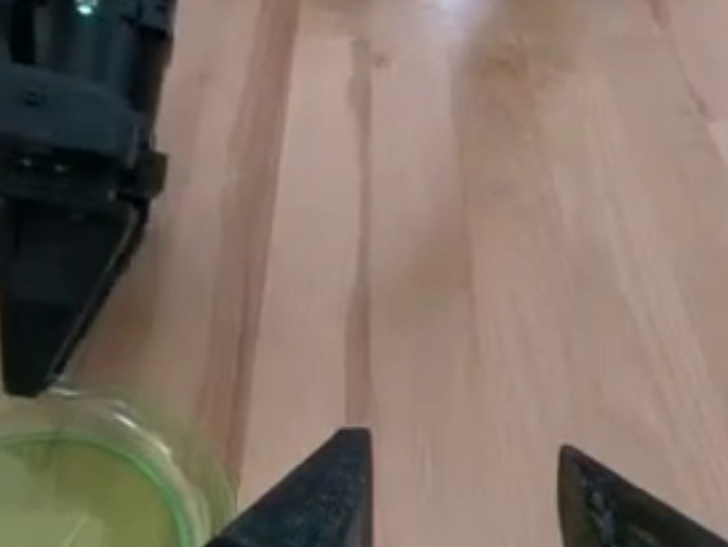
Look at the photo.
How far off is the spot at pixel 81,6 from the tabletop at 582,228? 24.3 cm
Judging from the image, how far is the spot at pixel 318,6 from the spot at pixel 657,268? 29.1 cm
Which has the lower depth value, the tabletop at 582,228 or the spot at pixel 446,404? the spot at pixel 446,404
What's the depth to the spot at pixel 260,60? 51.9 cm
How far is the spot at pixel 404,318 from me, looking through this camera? 37.0 cm
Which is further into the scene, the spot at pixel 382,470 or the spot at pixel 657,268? the spot at pixel 657,268
